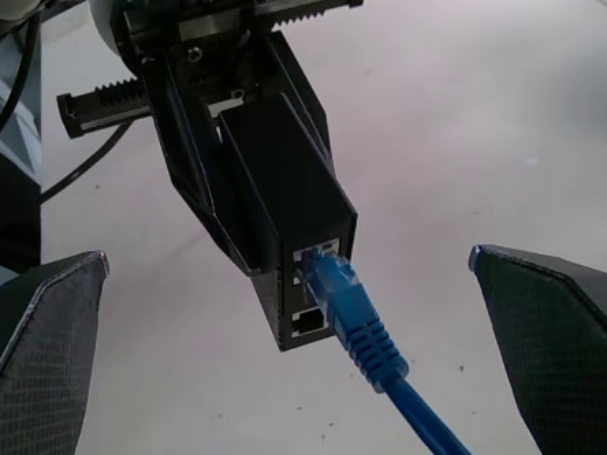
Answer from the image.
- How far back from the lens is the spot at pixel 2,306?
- 6.9 centimetres
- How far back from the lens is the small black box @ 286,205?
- 12.0 centimetres
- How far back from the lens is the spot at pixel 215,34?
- 15.4 centimetres
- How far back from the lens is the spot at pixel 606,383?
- 7.1 centimetres
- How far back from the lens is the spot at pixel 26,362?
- 6.4 centimetres
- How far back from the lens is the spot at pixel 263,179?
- 12.3 centimetres
